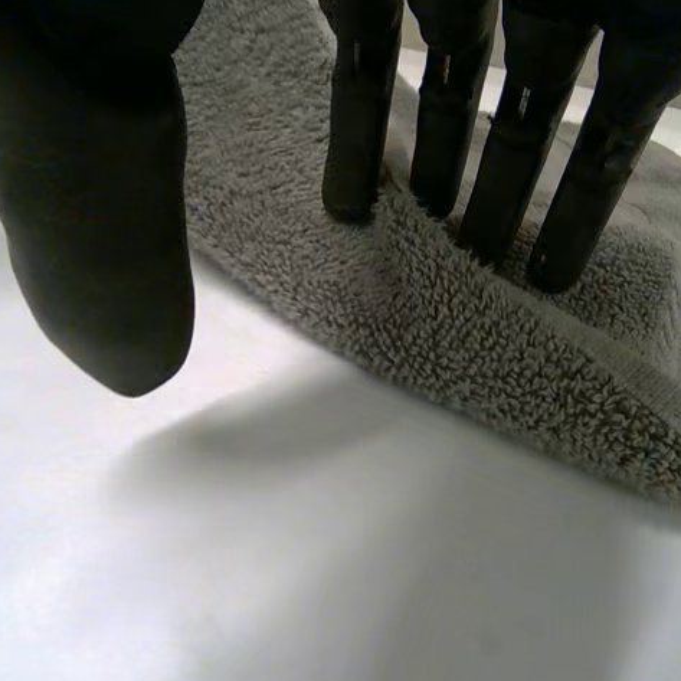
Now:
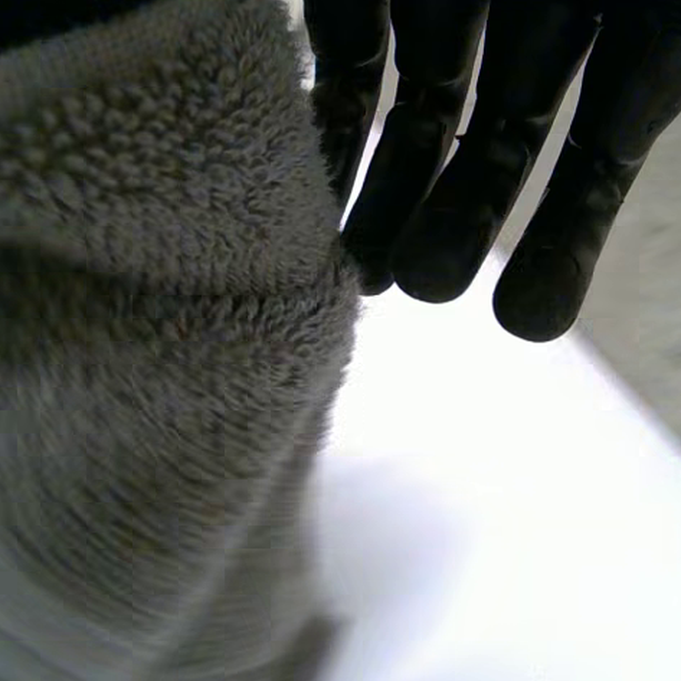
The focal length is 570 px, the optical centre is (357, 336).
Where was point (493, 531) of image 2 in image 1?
out of view
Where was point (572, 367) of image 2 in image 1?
out of view
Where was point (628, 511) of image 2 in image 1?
out of view
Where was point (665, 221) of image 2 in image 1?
out of view
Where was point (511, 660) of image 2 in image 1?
out of view
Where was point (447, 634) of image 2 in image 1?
out of view
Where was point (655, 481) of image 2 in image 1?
out of view
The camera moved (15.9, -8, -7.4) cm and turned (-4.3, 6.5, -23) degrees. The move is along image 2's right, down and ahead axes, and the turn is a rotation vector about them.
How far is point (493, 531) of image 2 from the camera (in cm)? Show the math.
Same point in image 1: out of view, so can't triangulate
Depth by eye ≈ 38.4 cm
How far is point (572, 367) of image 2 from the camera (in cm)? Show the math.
Same point in image 1: out of view, so can't triangulate
Depth by eye ≈ 62.1 cm
